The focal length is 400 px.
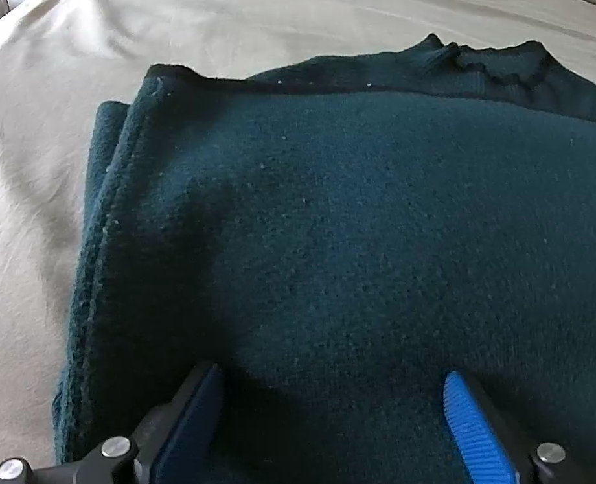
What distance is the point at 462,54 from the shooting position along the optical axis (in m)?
0.23

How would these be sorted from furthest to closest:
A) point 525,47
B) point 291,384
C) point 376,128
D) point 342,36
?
point 342,36
point 525,47
point 376,128
point 291,384

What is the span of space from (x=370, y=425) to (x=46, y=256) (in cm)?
14.9

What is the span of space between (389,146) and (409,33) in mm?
234

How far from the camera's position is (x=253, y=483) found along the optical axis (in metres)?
0.09

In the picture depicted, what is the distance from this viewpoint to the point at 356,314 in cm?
11.4

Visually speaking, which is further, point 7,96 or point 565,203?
point 7,96

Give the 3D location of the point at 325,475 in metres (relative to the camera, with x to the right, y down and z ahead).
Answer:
(0.006, 0.059, 0.088)

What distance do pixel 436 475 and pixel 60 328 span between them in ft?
0.45

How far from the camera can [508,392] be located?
10.0 cm

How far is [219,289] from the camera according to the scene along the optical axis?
0.398ft

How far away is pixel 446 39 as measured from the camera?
0.32 meters

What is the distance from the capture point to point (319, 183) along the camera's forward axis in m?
0.15

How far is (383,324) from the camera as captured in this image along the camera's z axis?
0.11 metres

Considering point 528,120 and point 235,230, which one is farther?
point 528,120

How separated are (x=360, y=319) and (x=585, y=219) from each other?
0.12 metres

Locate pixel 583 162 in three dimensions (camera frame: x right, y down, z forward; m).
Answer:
(0.147, -0.044, 0.166)

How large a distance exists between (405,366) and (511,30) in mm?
465

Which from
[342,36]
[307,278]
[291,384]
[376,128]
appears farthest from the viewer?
[342,36]

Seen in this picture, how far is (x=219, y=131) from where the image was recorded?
168 mm

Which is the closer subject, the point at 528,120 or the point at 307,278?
the point at 307,278

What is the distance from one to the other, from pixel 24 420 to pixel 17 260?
7.5cm

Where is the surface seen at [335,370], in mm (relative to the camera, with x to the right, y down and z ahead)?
(10, 35, 105)
